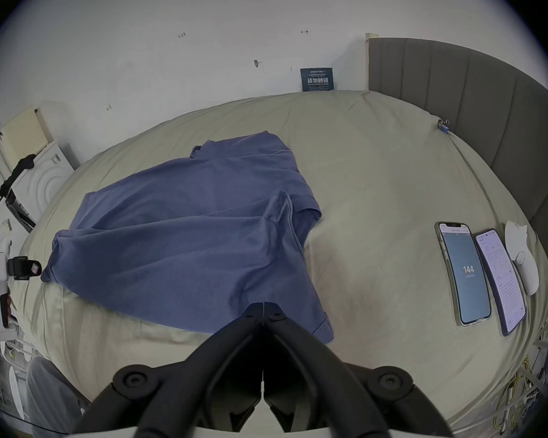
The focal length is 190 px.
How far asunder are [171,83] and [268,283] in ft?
3.78

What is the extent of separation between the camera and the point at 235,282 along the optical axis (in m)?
0.18

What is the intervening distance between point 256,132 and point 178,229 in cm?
32.8

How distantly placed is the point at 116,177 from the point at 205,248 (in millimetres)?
506

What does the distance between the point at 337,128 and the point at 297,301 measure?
397mm

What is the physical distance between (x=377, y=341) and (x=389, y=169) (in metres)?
0.27

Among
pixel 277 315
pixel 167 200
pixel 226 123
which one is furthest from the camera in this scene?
pixel 226 123

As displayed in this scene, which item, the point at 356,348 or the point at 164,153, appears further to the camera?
the point at 164,153

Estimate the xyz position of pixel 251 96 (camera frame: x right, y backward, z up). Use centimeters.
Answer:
(-11.6, -88.3, 67.6)

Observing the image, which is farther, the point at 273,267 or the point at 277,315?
the point at 273,267

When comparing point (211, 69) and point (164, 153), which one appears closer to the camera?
point (164, 153)

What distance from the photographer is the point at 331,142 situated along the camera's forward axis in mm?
356

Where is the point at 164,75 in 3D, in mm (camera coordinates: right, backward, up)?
(-590, -710, 810)

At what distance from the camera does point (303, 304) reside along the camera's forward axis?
0.534ft

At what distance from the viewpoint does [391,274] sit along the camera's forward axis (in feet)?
0.57

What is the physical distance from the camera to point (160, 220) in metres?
0.25

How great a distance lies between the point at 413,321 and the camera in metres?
0.14

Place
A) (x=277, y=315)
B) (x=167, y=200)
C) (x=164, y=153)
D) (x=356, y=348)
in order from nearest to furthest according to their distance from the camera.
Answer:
(x=277, y=315)
(x=356, y=348)
(x=167, y=200)
(x=164, y=153)

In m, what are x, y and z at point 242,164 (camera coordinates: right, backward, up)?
(-0.050, -0.287, 0.088)

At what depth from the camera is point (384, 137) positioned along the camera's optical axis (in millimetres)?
352

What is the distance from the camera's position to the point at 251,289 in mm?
177

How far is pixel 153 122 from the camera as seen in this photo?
0.89 m

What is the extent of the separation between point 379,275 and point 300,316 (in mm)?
99
